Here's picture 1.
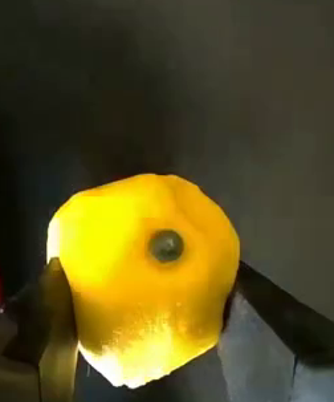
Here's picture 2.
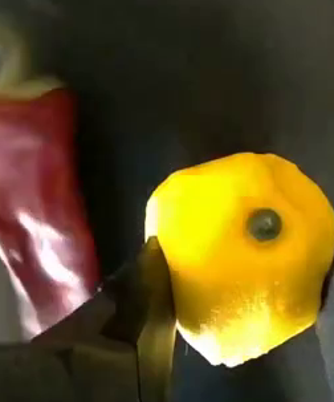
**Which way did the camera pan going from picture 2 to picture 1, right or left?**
Right

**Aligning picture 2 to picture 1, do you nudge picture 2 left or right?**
Left

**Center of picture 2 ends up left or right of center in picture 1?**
Left

